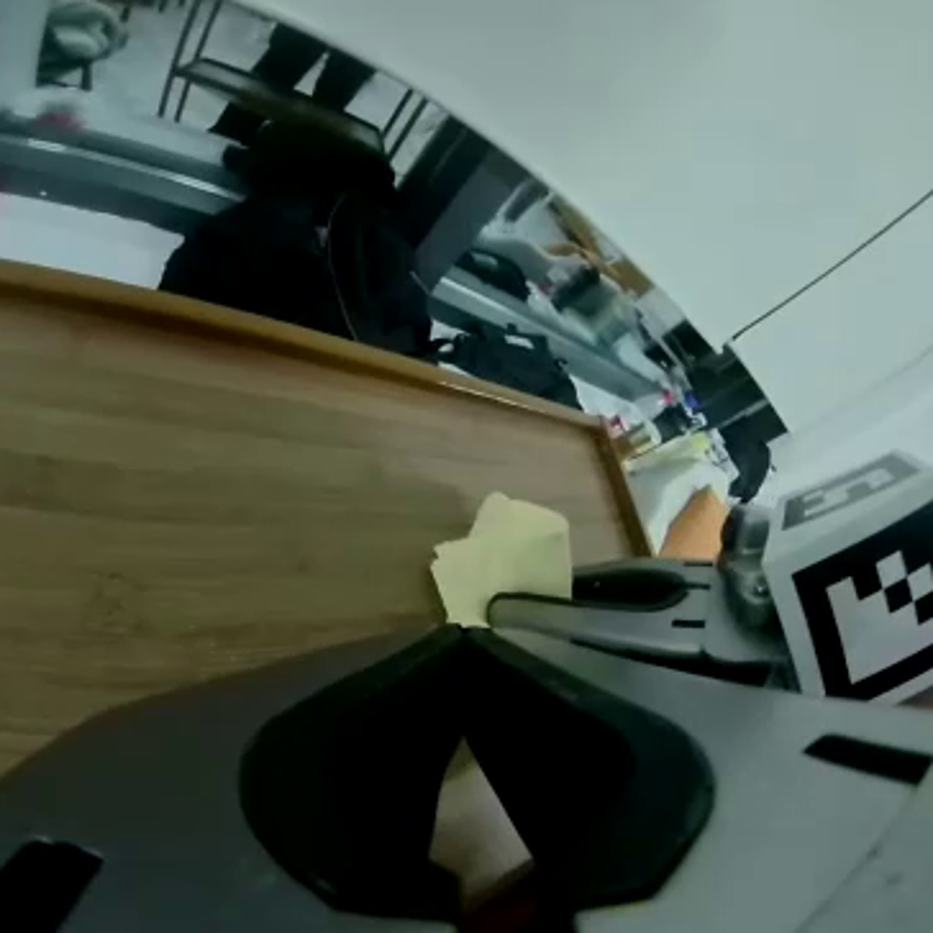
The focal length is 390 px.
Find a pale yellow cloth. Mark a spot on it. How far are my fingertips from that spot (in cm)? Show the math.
Where the fingertips would meet: at (481, 622), depth ≈ 11.0 cm
Pale yellow cloth: at (516, 547), depth ≈ 18.3 cm
Forward = object depth − fingertip depth = 18.3 − 11.0 = 7.3 cm
Right of the fingertips ≈ 2.2 cm
Down from the fingertips ≈ -0.3 cm
Distance = √(forward² + right² + down²) = √(7.3² + 2.2² + (-0.3)²) = 7.6 cm
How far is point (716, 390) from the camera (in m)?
1.598
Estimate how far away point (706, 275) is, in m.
0.690
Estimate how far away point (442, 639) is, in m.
0.097
